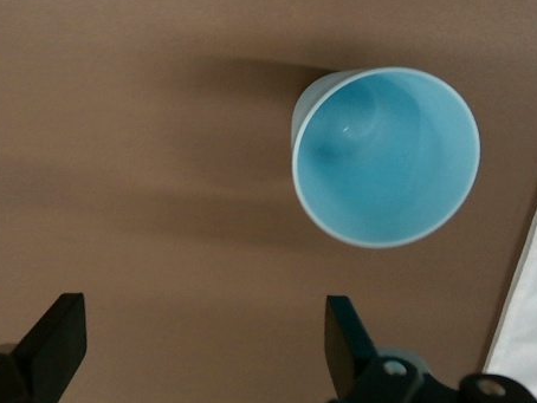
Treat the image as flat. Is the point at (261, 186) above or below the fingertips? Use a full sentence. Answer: The point at (261, 186) appears above the fingertips in the image.
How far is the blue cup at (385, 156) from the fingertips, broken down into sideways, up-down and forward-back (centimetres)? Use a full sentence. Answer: Along the gripper's own axes, the blue cup at (385, 156) is offset from the fingertips by 9.5 centimetres right, 5.2 centimetres up and 9.8 centimetres forward.
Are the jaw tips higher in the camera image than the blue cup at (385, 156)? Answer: No.
